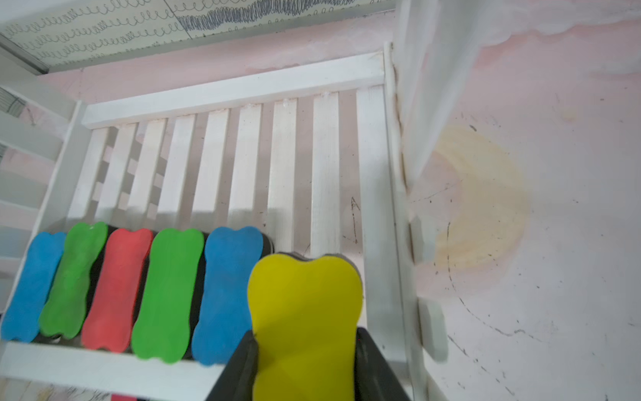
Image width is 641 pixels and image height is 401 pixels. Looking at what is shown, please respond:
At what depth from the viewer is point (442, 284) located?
266 mm

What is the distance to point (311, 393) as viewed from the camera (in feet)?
0.263

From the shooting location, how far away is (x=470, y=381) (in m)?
0.240

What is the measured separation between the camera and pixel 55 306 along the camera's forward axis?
0.528 feet

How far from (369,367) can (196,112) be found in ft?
0.696

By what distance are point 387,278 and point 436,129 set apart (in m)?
0.085

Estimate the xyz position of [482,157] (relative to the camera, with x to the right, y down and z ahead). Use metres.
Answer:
(0.177, -0.044, 0.294)

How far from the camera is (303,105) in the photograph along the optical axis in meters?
0.200

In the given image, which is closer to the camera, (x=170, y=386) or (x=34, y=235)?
(x=170, y=386)

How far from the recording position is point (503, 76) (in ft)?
1.038

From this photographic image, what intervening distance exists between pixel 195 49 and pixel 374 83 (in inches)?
15.45

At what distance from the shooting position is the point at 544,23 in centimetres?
32.6

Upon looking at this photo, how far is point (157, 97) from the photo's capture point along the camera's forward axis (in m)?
0.213

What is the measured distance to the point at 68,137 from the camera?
0.211m

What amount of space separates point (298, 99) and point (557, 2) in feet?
1.202

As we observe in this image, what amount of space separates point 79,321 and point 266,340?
156 millimetres

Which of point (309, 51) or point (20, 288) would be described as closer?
point (20, 288)

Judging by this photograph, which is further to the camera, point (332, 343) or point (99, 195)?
point (99, 195)

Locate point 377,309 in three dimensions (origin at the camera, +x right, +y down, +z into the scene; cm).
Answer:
(3.1, 5.6, 14.7)

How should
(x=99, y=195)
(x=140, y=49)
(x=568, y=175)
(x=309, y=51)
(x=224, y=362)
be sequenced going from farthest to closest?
(x=140, y=49) → (x=309, y=51) → (x=568, y=175) → (x=99, y=195) → (x=224, y=362)

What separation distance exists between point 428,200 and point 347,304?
0.235 metres

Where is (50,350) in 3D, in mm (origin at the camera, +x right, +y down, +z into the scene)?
(-183, 95, 163)

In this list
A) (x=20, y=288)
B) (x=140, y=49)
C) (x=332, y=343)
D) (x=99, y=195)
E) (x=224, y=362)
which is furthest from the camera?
(x=140, y=49)
